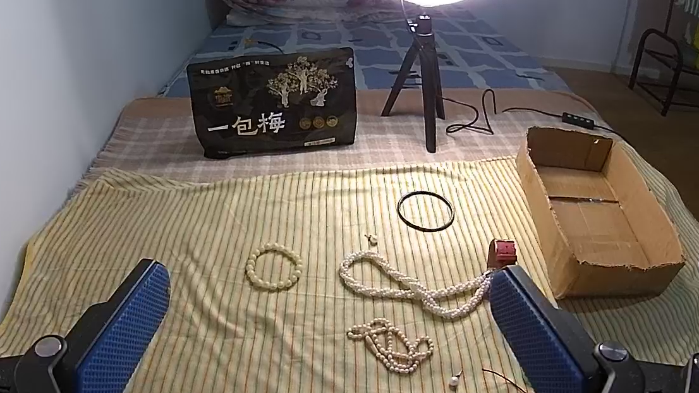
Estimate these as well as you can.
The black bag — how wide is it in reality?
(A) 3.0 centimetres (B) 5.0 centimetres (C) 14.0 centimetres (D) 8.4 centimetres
(C)
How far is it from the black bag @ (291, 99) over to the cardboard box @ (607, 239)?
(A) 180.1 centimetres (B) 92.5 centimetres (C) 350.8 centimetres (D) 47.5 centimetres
(D)
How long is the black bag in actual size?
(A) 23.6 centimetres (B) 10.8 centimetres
(A)
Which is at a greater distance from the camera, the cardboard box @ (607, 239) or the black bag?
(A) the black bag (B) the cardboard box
(A)
